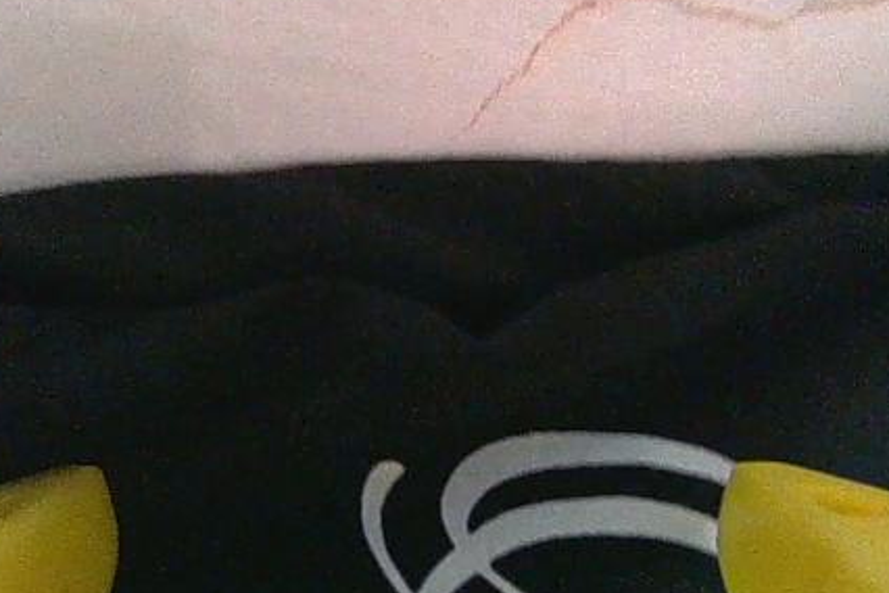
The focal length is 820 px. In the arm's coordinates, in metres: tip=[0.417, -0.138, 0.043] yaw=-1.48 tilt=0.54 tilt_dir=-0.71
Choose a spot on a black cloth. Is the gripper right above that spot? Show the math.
Black cloth: at (238, 343)
Going straight down, the gripper lands at: (374, 462)
Gap right in the picture ~ -0.016 m
Gap up in the picture ~ 0.018 m
Picture right, in the arm's axes = (cos(yaw), sin(yaw)) = (cos(-1.48), sin(-1.48)) = (0.091, -0.996)
Picture up, in the arm's axes = (-sin(yaw), cos(yaw)) = (0.996, 0.091)
Move = gap right * picture right + gap up * picture up = -0.016 * (0.091, -0.996) + 0.018 * (0.996, 0.091) = (0.016, 0.018) m
New position = tip + move = (0.417, -0.138) + (0.016, 0.018) = (0.433, -0.120) m
Distance to move = sqrt(0.016**2 + 0.018**2) = 0.024 m
Lined up (within 0.02 m)? 0.024 >= 0.02, so no
